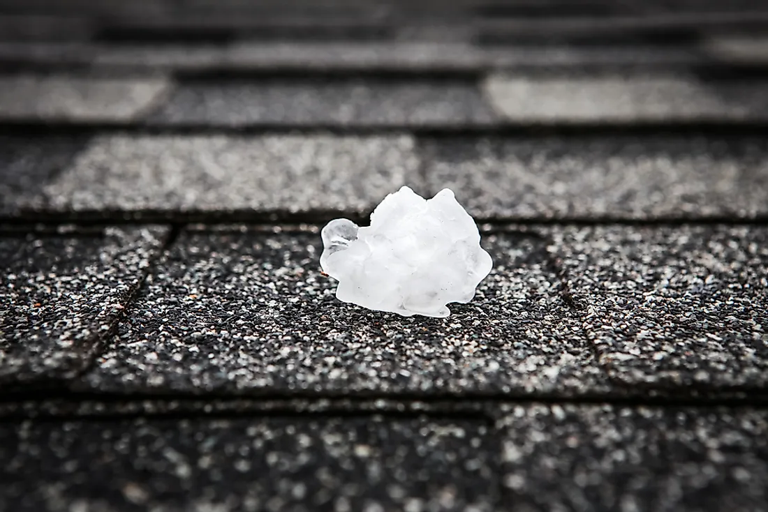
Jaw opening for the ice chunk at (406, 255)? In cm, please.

I'd put it at 5cm.

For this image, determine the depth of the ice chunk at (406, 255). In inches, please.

That's 13in.

